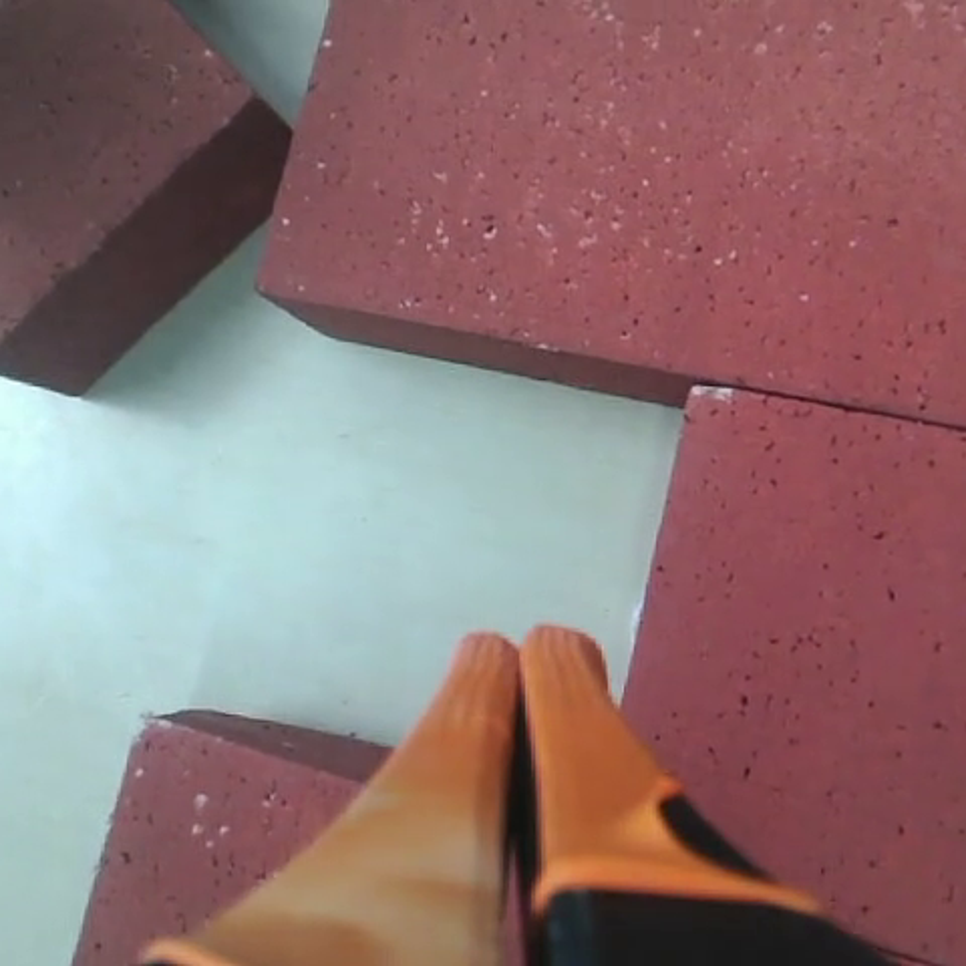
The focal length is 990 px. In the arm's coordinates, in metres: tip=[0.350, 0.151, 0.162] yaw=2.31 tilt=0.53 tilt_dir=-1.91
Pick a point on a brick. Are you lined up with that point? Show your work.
Brick: at (904, 665)
Where the gripper would land: (651, 624)
Offset right in the image ≈ 0.058 m
Offset up in the image ≈ -0.007 m
Image right, in the arm's axes = (cos(yaw), sin(yaw)) = (cos(2.31), sin(2.31)) = (-0.674, 0.739)
Image up, in the arm's axes = (-sin(yaw), cos(yaw)) = (-0.739, -0.674)
Move = offset right · image right + offset up · image up = 0.058 · (-0.674, 0.739) + (-0.007) · (-0.739, -0.674) = (-0.034, 0.048) m
New position = tip + move = (0.350, 0.151) + (-0.034, 0.048) = (0.316, 0.199) m
Distance to move = √((-0.034)² + 0.048²) = 0.059 m
Lined up (within 0.02 m)? 0.059 ≥ 0.02, so no
